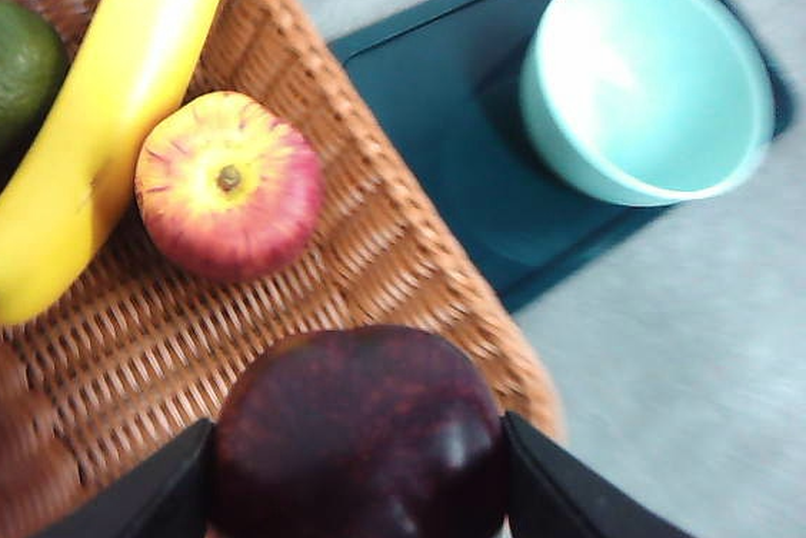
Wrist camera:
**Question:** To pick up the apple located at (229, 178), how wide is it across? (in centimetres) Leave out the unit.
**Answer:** 6.6

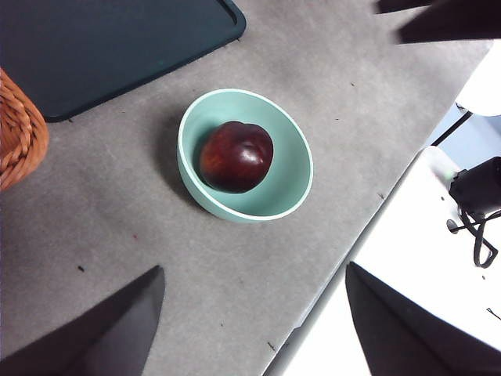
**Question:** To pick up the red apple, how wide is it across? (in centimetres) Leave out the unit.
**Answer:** 5.9

